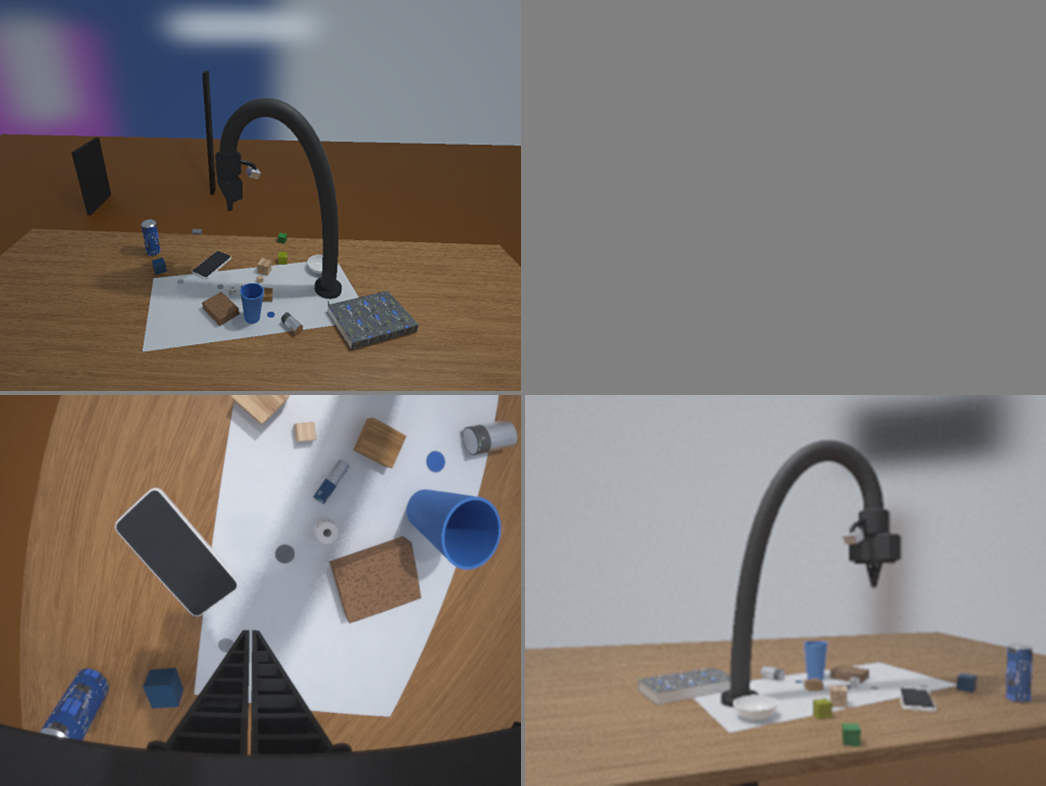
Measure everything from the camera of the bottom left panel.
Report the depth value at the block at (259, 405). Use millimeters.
291 mm
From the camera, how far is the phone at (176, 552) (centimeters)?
38.1 cm
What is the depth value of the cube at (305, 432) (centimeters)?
31.9 cm
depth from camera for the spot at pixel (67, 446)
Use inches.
13.2 in
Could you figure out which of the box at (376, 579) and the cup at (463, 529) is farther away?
the box
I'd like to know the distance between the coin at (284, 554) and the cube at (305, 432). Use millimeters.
136 mm
